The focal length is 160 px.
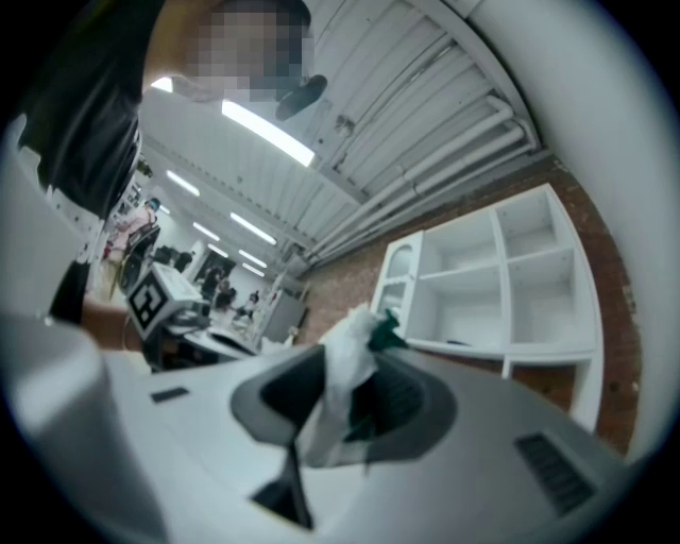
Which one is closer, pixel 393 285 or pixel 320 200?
pixel 393 285

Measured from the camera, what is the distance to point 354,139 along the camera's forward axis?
1417 millimetres

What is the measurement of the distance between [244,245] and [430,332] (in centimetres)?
629.2

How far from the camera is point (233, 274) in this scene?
6355 millimetres

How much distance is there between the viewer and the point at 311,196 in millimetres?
2376

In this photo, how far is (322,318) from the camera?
2172 mm

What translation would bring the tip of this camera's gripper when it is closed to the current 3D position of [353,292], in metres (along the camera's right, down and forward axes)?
(0.120, 0.221, 1.754)

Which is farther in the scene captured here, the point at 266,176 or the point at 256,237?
the point at 256,237

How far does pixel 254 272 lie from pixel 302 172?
19.914ft

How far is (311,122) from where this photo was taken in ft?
4.409

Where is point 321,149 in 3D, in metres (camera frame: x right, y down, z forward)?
(-0.259, -1.403, 1.612)

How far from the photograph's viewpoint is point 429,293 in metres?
0.804

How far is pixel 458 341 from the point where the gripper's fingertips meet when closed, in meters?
0.833

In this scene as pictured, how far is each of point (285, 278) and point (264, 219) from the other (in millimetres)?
1377

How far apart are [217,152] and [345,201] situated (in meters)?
2.499

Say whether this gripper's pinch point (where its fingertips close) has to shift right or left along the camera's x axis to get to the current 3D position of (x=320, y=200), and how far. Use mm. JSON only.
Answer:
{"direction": "left", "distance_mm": 359}

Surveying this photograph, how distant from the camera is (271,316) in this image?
241.5 centimetres

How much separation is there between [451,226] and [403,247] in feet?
1.049

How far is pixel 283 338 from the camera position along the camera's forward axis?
2421 millimetres

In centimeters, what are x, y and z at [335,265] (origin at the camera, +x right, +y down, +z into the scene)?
(-15.2, -7.8, 290.3)

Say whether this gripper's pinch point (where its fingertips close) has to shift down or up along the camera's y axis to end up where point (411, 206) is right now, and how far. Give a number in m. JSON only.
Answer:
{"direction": "up", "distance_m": 0.677}

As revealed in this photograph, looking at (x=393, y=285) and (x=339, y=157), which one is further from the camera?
(x=339, y=157)

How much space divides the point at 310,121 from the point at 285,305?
8.581 feet

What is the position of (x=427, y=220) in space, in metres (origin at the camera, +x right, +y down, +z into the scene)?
(0.805, -0.469, 1.403)

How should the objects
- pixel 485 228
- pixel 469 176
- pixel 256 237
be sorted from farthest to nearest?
pixel 256 237
pixel 469 176
pixel 485 228

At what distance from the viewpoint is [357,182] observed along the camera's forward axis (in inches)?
74.60

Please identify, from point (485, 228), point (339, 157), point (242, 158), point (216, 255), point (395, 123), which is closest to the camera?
point (485, 228)
